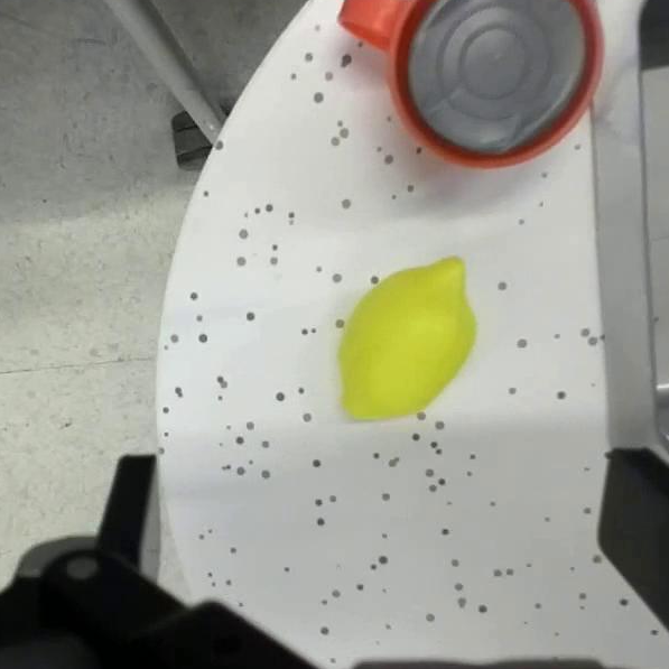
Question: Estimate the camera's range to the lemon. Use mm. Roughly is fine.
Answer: The lemon appears at a camera distance of 258 mm.

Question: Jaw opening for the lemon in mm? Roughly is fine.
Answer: The breadth of the lemon is about 44 mm.

